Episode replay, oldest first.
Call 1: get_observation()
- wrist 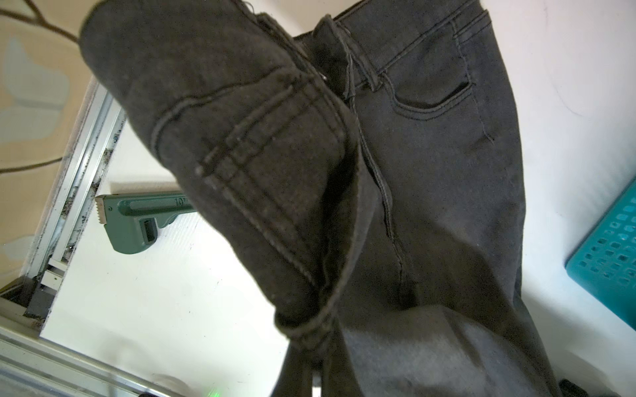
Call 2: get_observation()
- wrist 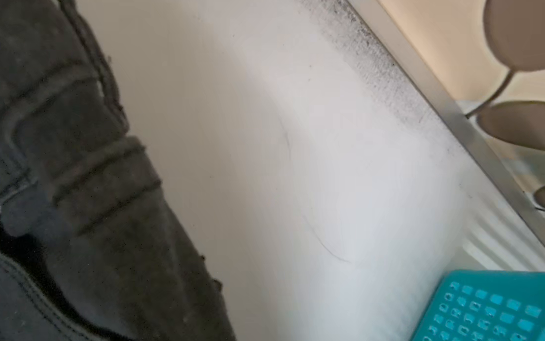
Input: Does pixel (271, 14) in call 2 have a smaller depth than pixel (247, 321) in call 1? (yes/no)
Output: Yes.
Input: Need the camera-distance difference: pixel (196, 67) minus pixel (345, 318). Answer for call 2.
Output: -7 centimetres.
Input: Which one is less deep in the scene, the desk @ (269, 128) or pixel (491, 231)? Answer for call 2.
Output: The desk @ (269, 128).
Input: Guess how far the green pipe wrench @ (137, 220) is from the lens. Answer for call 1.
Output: 23 centimetres.
